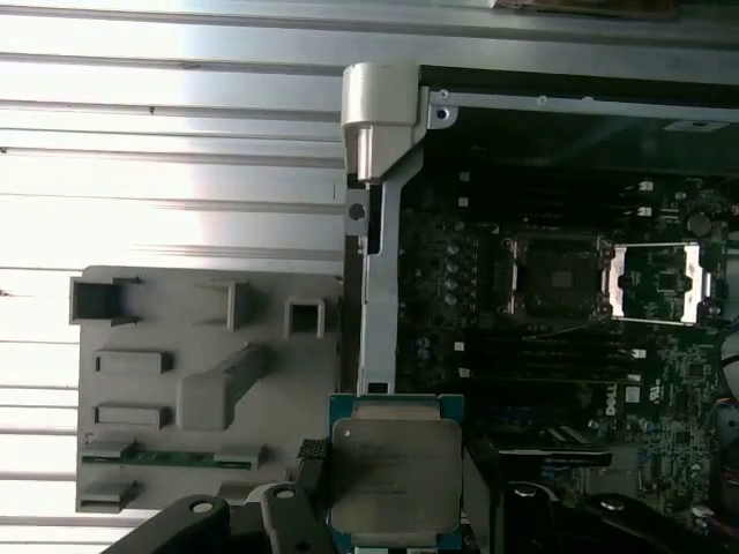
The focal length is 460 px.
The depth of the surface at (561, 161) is 0.36 m.
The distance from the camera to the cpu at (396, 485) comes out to 0.14 m.
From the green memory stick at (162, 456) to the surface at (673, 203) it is 0.48 m.
